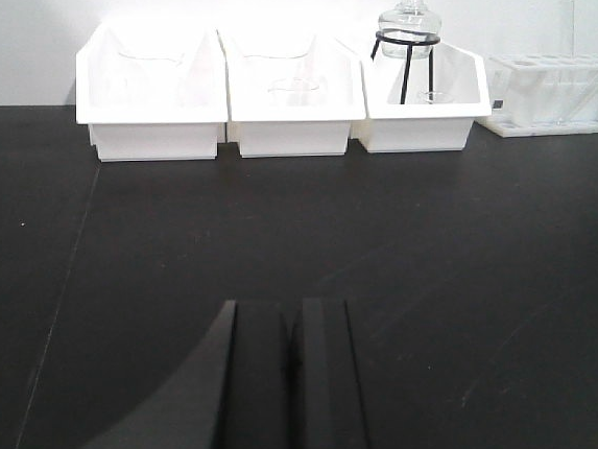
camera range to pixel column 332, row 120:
58.7 centimeters.
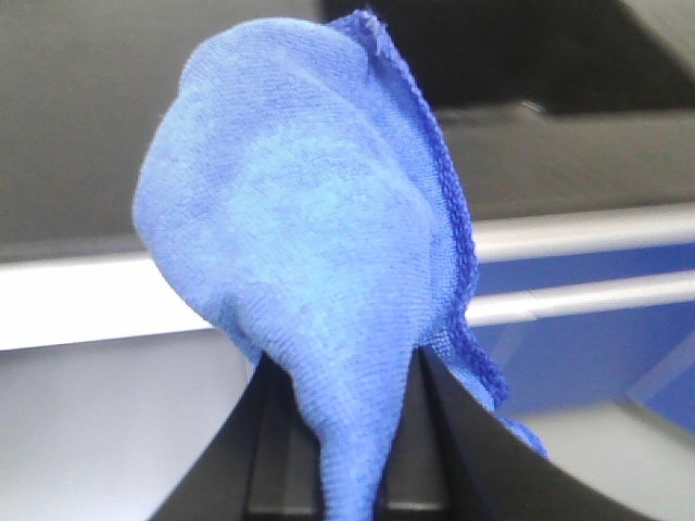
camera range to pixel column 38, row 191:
47.8 centimeters.
